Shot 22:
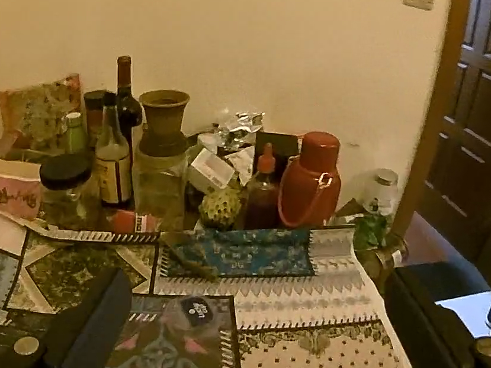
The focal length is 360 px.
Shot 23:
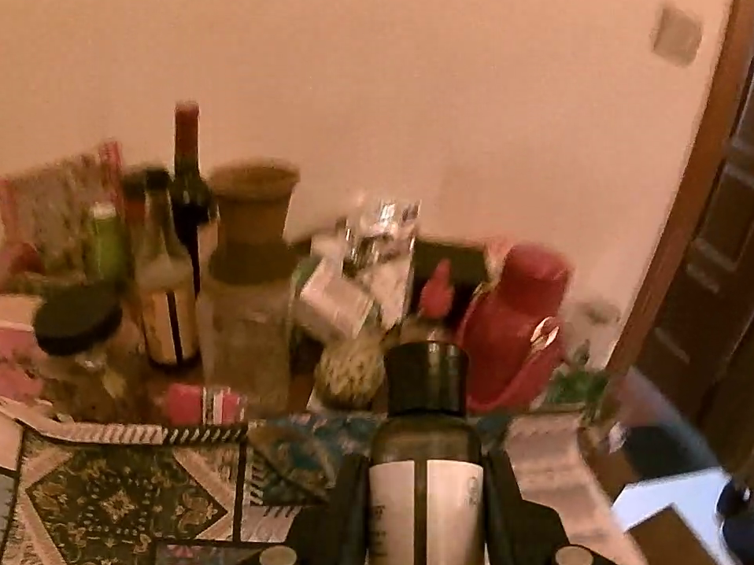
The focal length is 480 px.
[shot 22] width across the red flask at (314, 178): 10.0 cm
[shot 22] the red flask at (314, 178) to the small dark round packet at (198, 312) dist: 27.4 cm
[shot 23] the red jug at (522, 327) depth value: 42.6 cm
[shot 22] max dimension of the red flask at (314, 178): 16.2 cm
